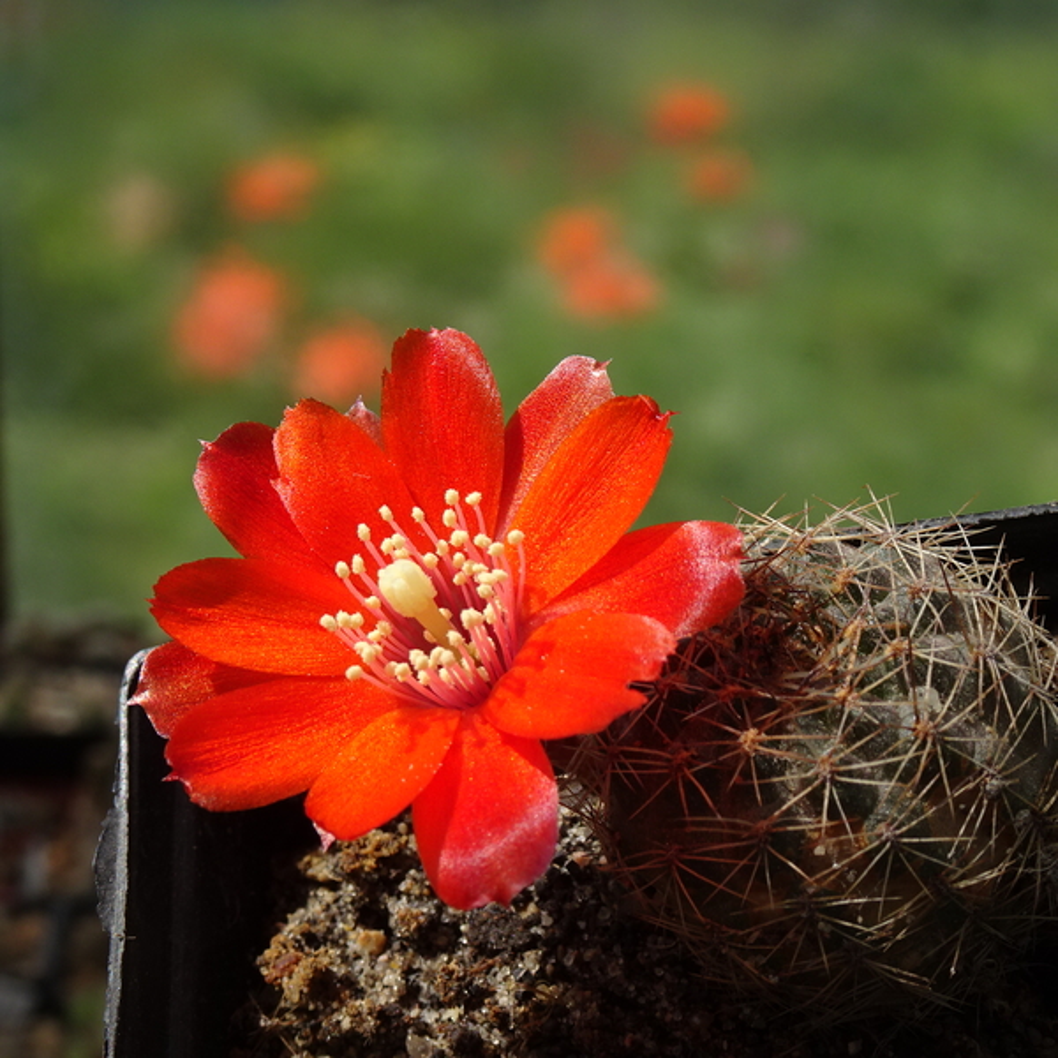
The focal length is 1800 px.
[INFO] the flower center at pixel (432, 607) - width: 1.4 cm
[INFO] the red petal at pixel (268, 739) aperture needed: 0.7 cm
